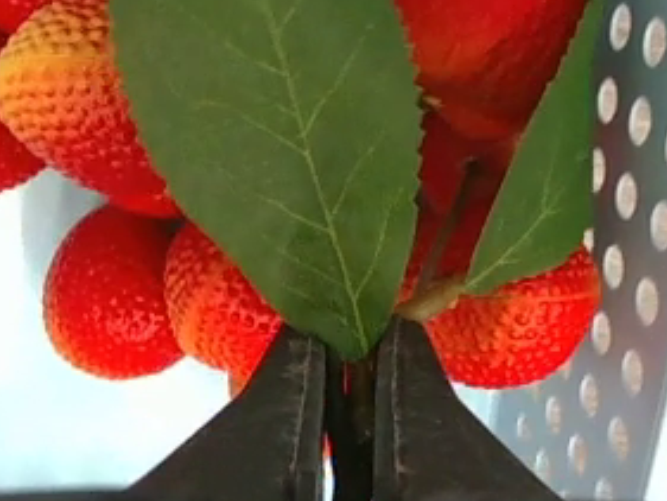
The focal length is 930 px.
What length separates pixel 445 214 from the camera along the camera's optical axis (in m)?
0.16

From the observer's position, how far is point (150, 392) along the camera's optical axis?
9.71 inches

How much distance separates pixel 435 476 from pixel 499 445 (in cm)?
1.1

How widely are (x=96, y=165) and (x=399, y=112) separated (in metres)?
0.07

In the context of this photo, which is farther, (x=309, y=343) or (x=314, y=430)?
(x=309, y=343)

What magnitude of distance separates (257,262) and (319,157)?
0.051 ft

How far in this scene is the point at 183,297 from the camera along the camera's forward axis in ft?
0.57

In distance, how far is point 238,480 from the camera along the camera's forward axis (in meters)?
0.08

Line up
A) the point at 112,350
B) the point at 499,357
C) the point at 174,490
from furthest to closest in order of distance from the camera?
the point at 112,350, the point at 499,357, the point at 174,490

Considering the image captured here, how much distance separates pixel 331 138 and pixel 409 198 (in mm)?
12

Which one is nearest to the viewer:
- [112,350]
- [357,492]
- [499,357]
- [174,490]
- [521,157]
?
[174,490]

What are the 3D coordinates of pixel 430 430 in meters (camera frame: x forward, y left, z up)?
(0.096, -0.010, -0.019)

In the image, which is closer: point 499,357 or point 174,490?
point 174,490

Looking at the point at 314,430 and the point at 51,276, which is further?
the point at 51,276

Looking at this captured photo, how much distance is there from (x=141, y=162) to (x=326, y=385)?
2.43 inches

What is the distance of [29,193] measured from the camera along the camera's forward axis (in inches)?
8.81

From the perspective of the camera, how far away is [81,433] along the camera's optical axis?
25.0 cm

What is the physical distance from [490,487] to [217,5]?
0.220 feet

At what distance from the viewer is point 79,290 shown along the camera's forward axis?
18.9 cm

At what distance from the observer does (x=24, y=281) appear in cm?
23.2

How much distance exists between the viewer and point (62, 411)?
247mm

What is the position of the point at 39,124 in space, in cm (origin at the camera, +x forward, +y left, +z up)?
(15.6, 4.9, 2.1)

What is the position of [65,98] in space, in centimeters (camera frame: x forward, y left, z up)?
(15.3, 4.4, 2.5)
